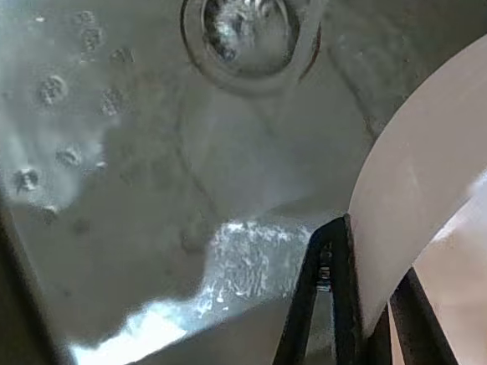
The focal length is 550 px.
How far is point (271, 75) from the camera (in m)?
0.466
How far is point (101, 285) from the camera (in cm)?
42.0
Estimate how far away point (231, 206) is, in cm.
44.9
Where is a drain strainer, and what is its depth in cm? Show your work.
Location: (241, 3)
Opposite edges: (181, 12), (295, 44)
Apparent size = sqrt((295 - 181)^2 + (44 - 12)^2) = 118 px
Physical size: about 9.8 cm
Distance from the camera = focal length * physical size / apparent size = 550 * 9.8 / 118 = 45.7 cm
